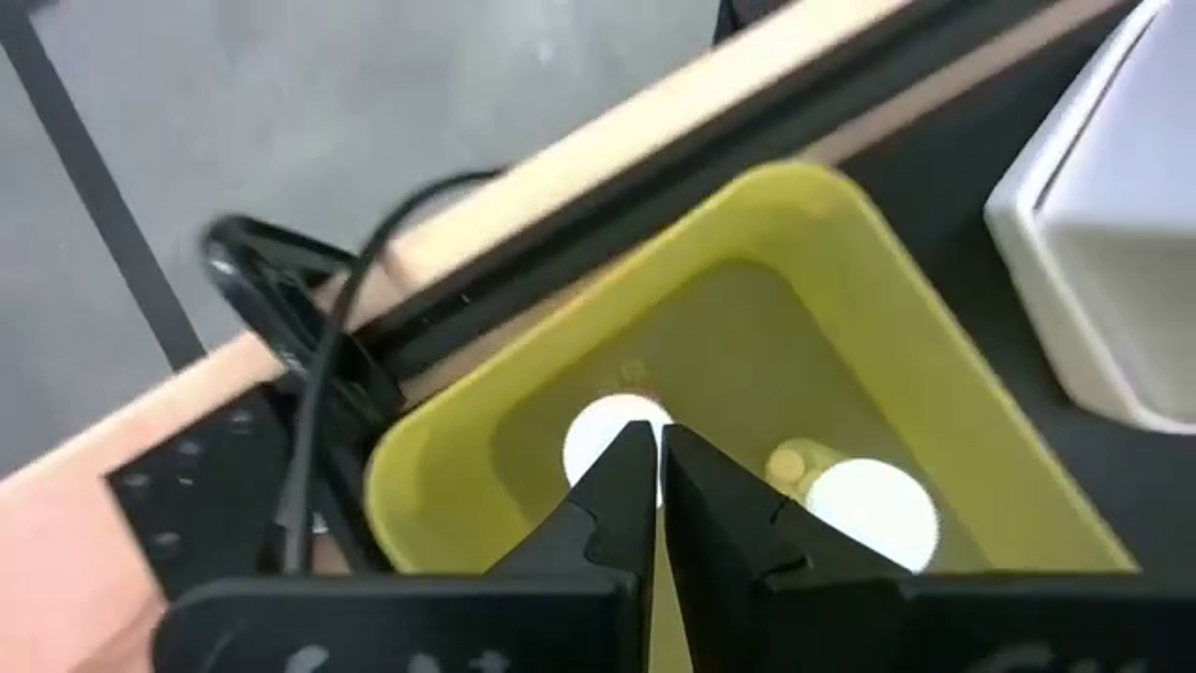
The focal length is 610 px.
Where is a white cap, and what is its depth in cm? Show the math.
Pixel: (866, 496)
Edge pixels: (822, 474), (939, 539)
Span in the image = √((939 − 822)² + (539 − 474)²) = 134 px
Actual span ≈ 2.9 cm
Distance = focal length × actual span / span in the image = 610 × 2.9 / 134 = 13.2 cm
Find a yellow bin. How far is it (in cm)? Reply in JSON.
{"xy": [767, 320], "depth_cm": 20.2}
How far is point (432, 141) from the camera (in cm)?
109.9
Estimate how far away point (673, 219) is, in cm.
19.7
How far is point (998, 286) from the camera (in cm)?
20.0
